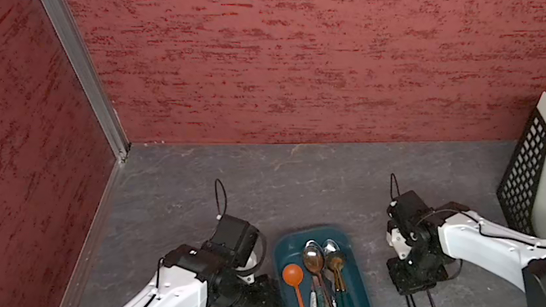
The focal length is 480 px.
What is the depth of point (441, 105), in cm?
117.1
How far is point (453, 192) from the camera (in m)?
1.150
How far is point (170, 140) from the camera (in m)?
1.262
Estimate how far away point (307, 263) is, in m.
0.985
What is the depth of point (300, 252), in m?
1.016
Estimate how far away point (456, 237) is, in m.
0.680
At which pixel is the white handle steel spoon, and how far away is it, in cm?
(314, 258), 99.1 cm
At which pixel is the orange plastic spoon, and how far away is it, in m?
(294, 275), 0.983 m
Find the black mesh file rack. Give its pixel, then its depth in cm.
(514, 190), 104.3 cm
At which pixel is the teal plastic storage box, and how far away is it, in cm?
(289, 245), 96.5 cm
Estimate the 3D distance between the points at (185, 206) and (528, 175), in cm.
76.0
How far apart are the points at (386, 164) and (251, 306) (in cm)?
58.9
